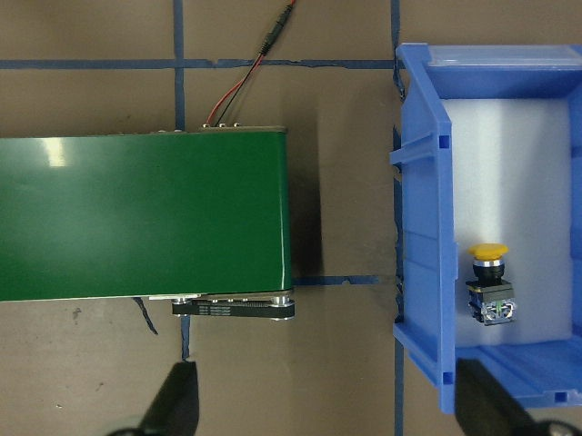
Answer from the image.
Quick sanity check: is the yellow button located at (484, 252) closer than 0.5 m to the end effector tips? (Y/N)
Y
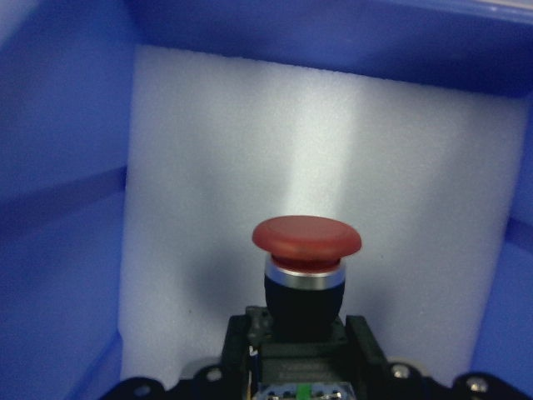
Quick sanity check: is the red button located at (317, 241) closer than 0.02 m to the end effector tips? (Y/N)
N
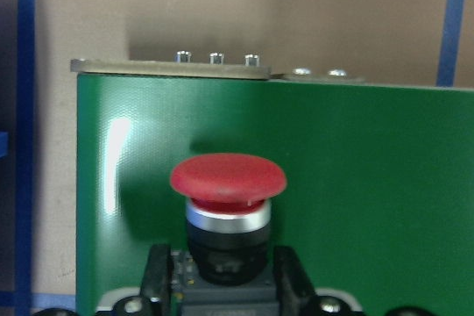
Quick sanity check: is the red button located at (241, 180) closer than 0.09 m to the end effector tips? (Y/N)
Y
